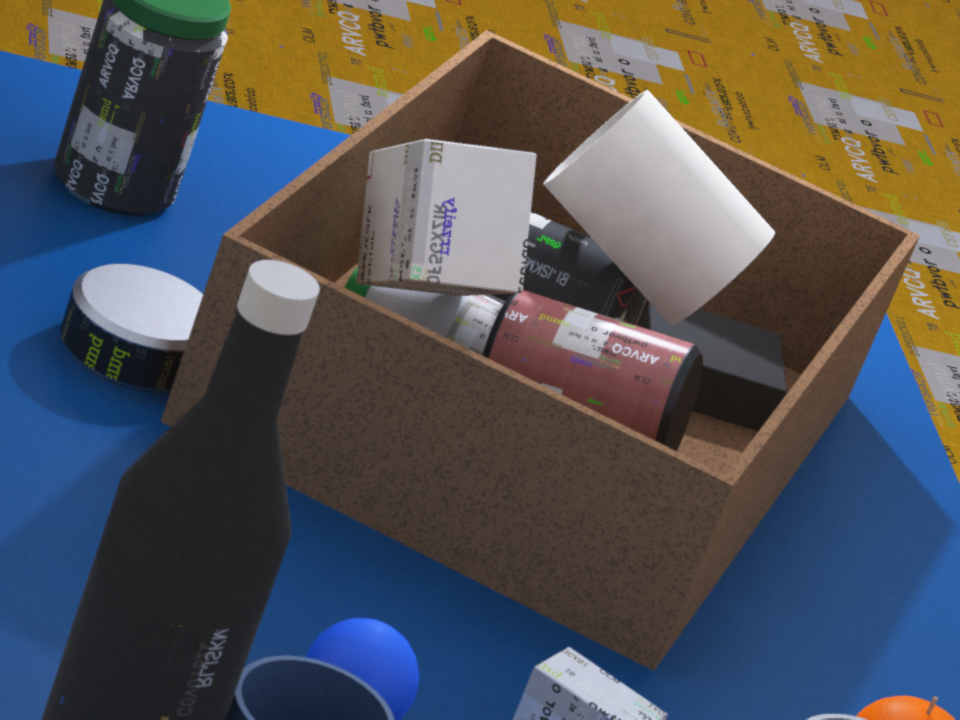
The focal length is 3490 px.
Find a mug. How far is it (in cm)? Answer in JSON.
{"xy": [660, 208], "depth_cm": 197.2}
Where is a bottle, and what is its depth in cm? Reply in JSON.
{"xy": [194, 534], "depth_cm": 144.3}
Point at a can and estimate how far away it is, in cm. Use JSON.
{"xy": [600, 363], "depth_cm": 189.0}
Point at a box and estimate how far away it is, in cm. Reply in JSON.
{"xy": [446, 218], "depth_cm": 186.7}
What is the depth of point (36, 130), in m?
2.139
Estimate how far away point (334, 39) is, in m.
4.258
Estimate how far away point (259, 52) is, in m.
4.155
